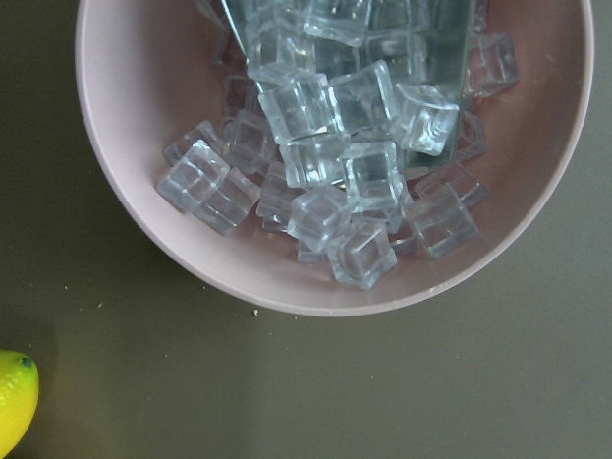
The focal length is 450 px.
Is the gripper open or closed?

The state of the gripper cannot be determined because no gripper fingers are clearly visible.

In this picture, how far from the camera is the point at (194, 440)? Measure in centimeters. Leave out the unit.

29.9

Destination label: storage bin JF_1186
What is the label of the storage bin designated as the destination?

The designated storage bin is labelled JF_1186.

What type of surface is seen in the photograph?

A plain grey surface

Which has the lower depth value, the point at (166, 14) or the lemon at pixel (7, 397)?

point at (166, 14)

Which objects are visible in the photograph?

Pink bowl, clear cubes, flat rectangular object, partial lemon

